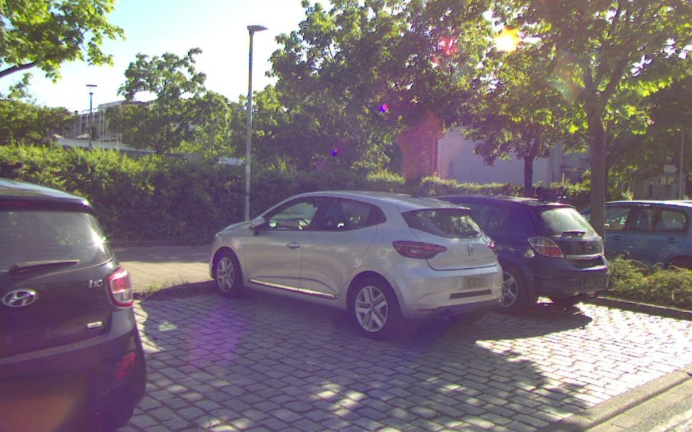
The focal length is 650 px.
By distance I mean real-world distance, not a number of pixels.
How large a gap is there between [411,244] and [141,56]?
2906 cm

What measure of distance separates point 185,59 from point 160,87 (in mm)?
2243

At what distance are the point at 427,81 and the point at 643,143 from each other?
52.5 ft

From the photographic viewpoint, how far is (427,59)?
64.7 ft

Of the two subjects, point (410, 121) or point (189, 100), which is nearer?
point (410, 121)

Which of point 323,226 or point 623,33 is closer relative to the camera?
point 323,226

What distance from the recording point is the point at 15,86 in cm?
2883

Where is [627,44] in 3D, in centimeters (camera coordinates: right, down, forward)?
(388, -230, 948)

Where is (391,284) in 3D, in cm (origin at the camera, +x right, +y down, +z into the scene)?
(43, 65, 655)

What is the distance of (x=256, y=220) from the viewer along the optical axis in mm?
7941

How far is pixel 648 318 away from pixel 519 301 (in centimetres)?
169

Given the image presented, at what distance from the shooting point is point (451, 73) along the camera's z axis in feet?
64.0

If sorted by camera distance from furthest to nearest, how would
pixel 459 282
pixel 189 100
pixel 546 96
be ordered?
1. pixel 189 100
2. pixel 546 96
3. pixel 459 282

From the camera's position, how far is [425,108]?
2021 centimetres

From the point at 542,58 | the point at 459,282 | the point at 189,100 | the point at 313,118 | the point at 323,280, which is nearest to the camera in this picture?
the point at 459,282

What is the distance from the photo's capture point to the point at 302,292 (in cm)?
750

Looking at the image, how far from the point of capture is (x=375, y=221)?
6943 mm

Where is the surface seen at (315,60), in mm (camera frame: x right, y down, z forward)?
(-982, -4690, 20344)

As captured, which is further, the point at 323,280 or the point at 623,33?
the point at 623,33

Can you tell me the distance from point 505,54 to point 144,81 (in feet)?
79.6

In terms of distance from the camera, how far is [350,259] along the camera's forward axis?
6.92 m

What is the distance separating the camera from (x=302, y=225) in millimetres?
7542

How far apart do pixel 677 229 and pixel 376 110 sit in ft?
36.3
